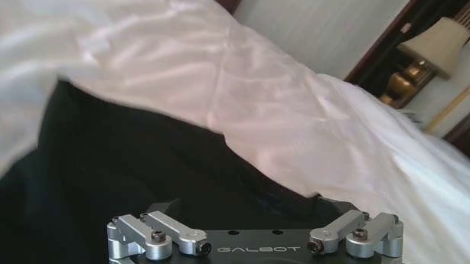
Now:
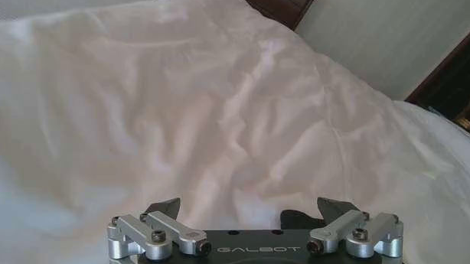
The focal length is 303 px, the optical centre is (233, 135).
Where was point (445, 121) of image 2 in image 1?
[358, 88]
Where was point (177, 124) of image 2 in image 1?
[16, 29]
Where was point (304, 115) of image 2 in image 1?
[191, 55]
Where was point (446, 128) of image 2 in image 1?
[358, 94]
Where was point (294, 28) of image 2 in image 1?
[233, 11]
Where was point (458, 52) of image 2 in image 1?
[384, 37]
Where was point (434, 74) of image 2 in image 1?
[365, 58]
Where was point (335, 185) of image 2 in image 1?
[200, 104]
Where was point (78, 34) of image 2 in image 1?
out of view
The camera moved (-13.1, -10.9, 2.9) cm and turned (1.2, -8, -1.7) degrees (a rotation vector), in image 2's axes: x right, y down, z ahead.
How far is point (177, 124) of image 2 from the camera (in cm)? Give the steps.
In image 1: (16, 29)
Lens distortion: small
Corrected for the turn = (16, 29) rotated by (-1.2, 8, 1.7) degrees = (78, 39)
Parallax in x = 78 - 177 = -99 px
Pixels from centre = 78 - 233 = -155 px
Depth = (focal length * move right - pixels from centre * move ahead) / parallax = (303 * (-13.1) - (-155) * 2.9) / (-99) = (-3969.3 - (-449.5)) / (-99) = -3519.8 / (-99) = 35.6 cm
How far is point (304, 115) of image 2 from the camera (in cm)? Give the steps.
In image 1: (191, 55)
Lens distortion: small
Corrected for the turn = (191, 55) rotated by (-1.2, 8, 1.7) degrees = (236, 62)
Parallax in x = 236 - 304 = -68 px
Pixels from centre = 236 - 233 = 3 px
Depth = (focal length * move right - pixels from centre * move ahead) / parallax = (303 * (-13.1) - 3 * 2.9) / (-68) = (-3969.3 - 8.7) / (-68) = -3978 / (-68) = 58.5 cm
